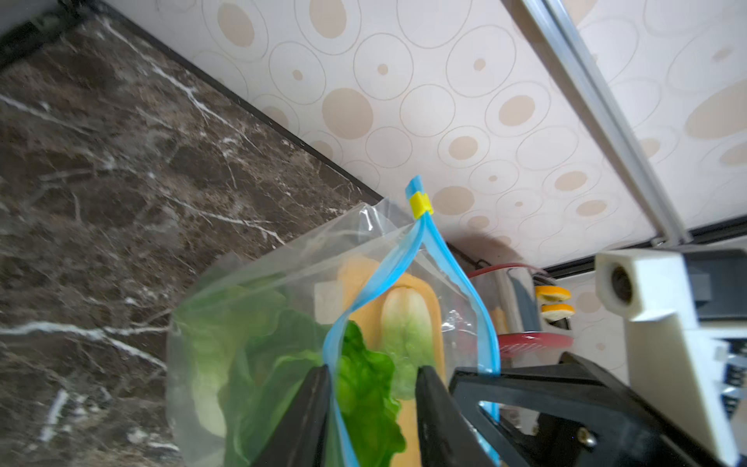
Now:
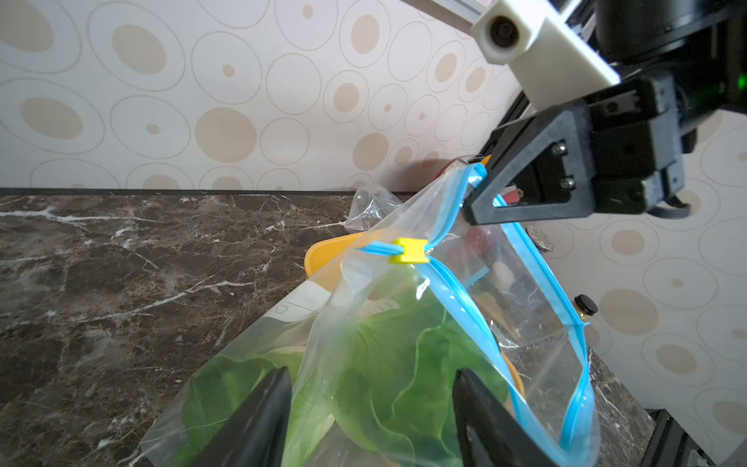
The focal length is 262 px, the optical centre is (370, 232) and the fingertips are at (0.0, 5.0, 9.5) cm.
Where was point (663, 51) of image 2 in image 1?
out of view
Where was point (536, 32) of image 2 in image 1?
[655, 314]
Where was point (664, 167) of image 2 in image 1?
out of view
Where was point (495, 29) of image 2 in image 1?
[616, 275]
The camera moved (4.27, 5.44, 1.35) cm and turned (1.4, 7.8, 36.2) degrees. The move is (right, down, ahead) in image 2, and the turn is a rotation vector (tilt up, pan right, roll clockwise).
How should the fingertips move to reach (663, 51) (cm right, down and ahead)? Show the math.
Match in image 1: out of view, so can't triangulate
Depth by eye ≈ 16.7 cm
Right of the camera ≈ 18.7 cm
Down from the camera ≈ -10.9 cm
From the fingertips = (right, down, depth) − fingertips = (18.7, -10.9, 16.7) − (0.0, 5.0, 9.5) = (18.7, -15.9, 7.2) cm
Between the fingers? no
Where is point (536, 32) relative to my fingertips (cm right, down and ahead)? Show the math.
Match in image 1: (655, 314)
Lens distortion: small, but non-square pixels can throw off triangulation
Depth by eye ≈ 15.1 cm
Right of the camera ≈ 9.6 cm
Down from the camera ≈ -10.9 cm
From the fingertips = (right, down, depth) − fingertips = (9.6, -10.9, 15.1) − (0.0, 5.0, 9.5) = (9.6, -15.9, 5.6) cm
Between the fingers? no
